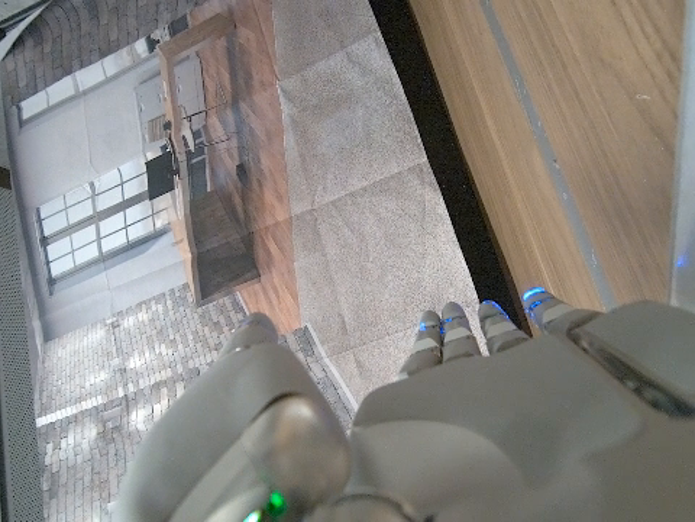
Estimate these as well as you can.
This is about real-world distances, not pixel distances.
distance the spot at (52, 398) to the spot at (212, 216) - 41 cm
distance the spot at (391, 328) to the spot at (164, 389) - 39 cm
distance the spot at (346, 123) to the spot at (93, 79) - 57 cm
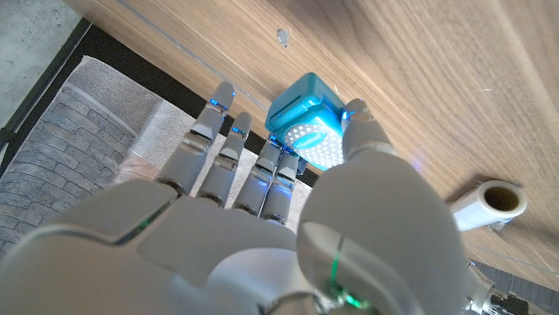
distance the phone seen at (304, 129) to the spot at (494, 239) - 61 cm
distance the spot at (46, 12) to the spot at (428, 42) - 86 cm
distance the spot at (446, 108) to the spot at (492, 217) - 18 cm
